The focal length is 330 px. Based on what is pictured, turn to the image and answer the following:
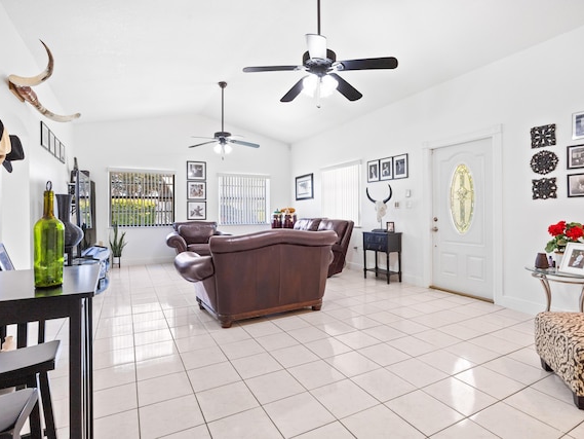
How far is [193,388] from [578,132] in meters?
4.10

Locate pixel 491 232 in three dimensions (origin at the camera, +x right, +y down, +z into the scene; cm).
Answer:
(246, 16, 411)

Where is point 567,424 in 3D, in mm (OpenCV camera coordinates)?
(1479, 1098, 1792)

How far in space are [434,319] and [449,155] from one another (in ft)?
7.72

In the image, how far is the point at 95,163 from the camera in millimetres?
6890

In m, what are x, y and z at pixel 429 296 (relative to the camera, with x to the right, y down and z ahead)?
(1.85, 1.04, 4.49)

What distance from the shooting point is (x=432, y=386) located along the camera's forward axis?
2188mm

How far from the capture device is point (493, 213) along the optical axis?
4.04m

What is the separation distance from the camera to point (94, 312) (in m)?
3.87

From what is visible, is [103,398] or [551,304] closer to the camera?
[103,398]

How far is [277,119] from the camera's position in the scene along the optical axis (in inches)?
281

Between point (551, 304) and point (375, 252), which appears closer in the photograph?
point (551, 304)

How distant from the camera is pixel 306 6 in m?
3.43

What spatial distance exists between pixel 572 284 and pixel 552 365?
1.48 metres

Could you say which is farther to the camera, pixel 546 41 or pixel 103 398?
pixel 546 41

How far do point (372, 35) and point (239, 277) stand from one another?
3023mm

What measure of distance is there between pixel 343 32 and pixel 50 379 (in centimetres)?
418

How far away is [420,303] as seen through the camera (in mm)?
4138

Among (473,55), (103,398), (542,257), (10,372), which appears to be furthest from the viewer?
(473,55)

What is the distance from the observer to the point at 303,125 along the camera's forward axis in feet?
23.7

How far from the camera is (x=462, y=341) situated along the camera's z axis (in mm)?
2921

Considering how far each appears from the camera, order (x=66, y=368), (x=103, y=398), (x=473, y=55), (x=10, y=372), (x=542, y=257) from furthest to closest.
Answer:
(x=473, y=55)
(x=542, y=257)
(x=66, y=368)
(x=103, y=398)
(x=10, y=372)

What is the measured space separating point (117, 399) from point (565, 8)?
4.75 meters
